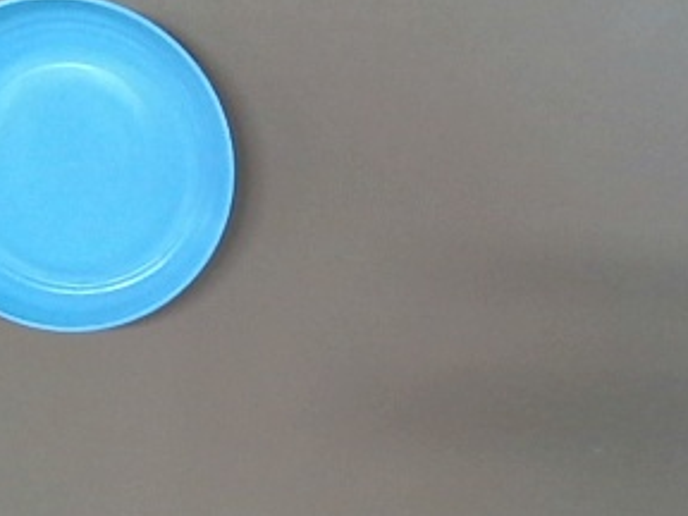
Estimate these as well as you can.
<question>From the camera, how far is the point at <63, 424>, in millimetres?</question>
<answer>Estimated at 591 mm.</answer>
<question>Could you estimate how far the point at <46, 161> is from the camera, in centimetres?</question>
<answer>55 cm.</answer>
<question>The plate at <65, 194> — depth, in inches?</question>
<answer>Roughly 22 in from the viewpoint.</answer>
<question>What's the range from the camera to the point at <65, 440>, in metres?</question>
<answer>Looks like 0.59 m.</answer>
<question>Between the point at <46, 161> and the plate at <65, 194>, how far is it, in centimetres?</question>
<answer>roughly 2 cm</answer>
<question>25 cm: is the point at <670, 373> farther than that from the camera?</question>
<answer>yes</answer>
